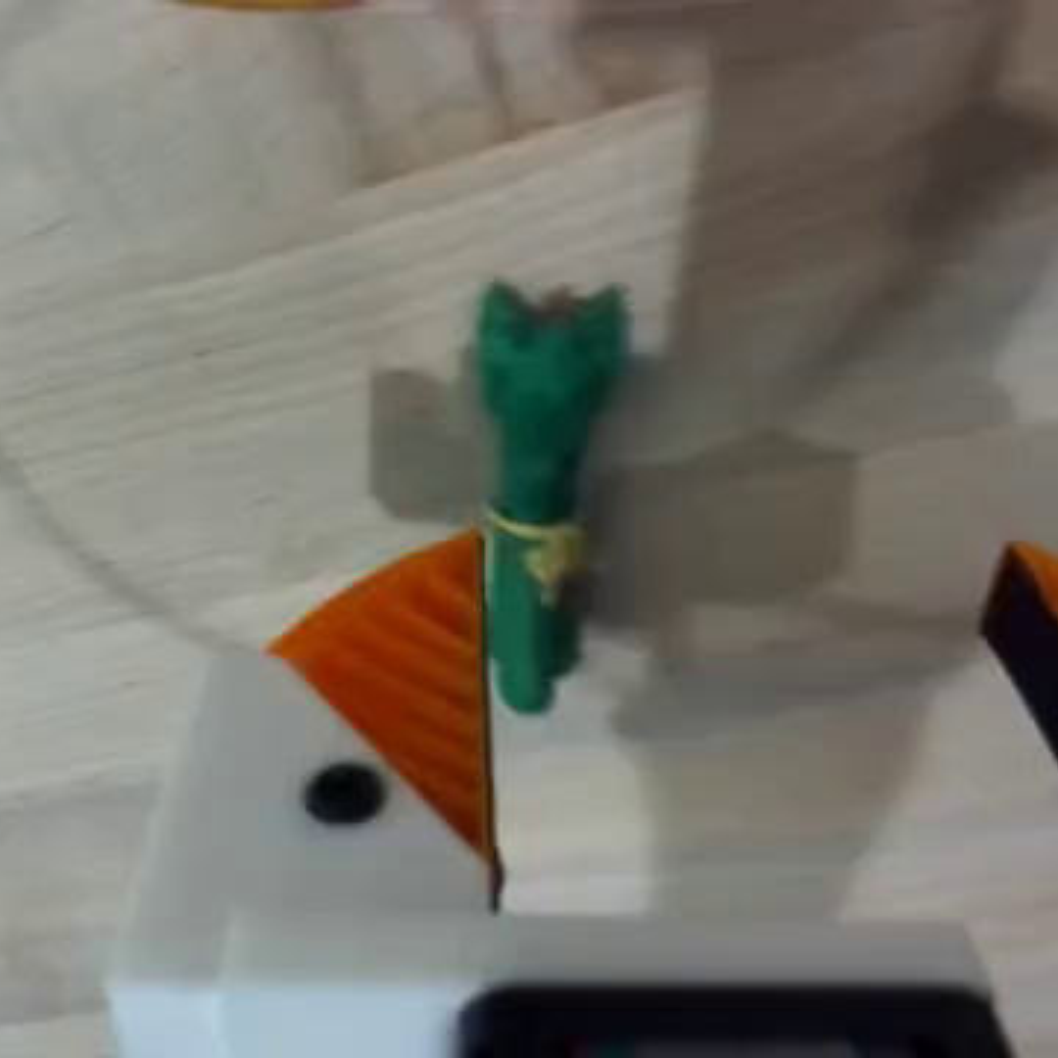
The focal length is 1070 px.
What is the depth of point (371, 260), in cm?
25.3
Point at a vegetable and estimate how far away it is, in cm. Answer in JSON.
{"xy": [539, 483], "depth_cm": 24.8}
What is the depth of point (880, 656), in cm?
28.2
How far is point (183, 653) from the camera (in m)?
0.302
